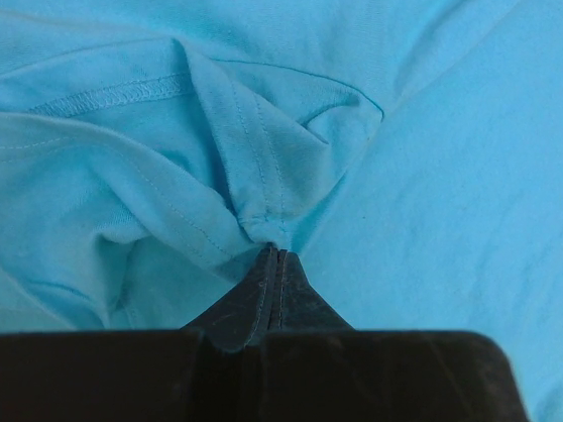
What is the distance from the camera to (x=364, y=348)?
33mm

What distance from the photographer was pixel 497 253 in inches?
8.00

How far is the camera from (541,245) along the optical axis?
20.8cm

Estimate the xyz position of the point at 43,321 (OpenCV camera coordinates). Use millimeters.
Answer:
(-92, 43, 155)

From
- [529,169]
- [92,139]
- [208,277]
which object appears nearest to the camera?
[92,139]

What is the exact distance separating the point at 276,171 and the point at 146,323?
85 millimetres

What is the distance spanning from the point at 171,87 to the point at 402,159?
0.106 m

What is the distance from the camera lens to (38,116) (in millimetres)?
137

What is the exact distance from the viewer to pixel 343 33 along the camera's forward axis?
16.2 cm

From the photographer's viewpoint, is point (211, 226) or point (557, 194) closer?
point (211, 226)

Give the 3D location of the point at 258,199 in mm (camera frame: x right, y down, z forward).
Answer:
(-9, -5, 158)

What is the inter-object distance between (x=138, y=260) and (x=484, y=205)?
16.7cm

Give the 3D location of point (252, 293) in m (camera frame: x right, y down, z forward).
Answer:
(-0.007, 0.021, 0.100)

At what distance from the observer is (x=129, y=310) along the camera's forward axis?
0.167m

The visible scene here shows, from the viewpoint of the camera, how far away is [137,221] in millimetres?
148

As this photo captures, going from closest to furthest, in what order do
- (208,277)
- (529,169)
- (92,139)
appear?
(92,139)
(208,277)
(529,169)

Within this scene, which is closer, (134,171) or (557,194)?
(134,171)

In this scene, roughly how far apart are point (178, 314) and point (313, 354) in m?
0.148

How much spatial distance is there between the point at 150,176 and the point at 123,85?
3.5 centimetres

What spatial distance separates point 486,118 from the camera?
0.620 ft

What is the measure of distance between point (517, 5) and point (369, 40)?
8.1 cm

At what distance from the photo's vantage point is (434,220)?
0.192 meters

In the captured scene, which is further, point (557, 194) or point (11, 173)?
point (557, 194)
